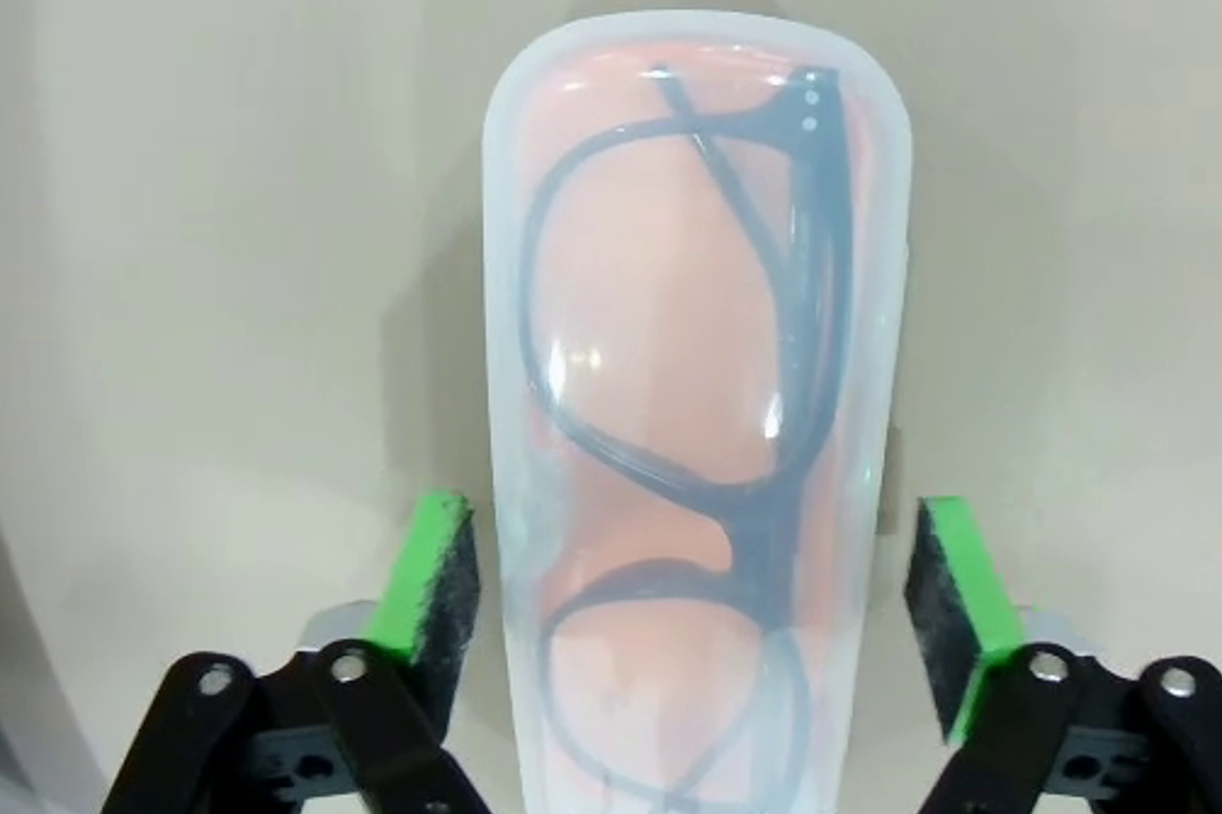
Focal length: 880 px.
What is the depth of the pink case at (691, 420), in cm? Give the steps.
True span ~ 7.1 cm
Edge pixels: (489, 420), (887, 420)
Apparent span = 887 - 489 = 398 px
Distance = focal length * true span / apparent span = 880 * 7.1 / 398 = 15.7 cm
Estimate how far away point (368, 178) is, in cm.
14.3
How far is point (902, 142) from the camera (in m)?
0.14
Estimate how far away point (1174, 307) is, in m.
0.16
